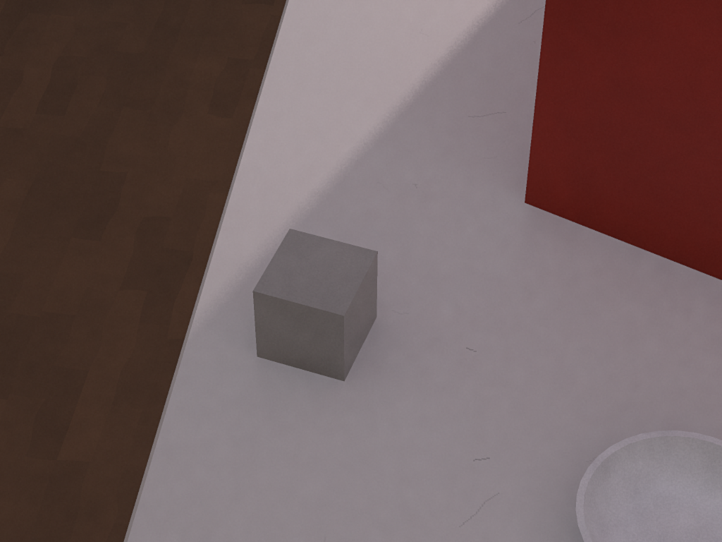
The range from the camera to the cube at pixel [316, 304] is 67.3 centimetres.
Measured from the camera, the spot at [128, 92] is 214.1 centimetres away.
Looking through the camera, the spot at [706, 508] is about 64.4 centimetres away.
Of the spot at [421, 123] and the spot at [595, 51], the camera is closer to the spot at [595, 51].
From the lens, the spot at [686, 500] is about 64.7 centimetres away.
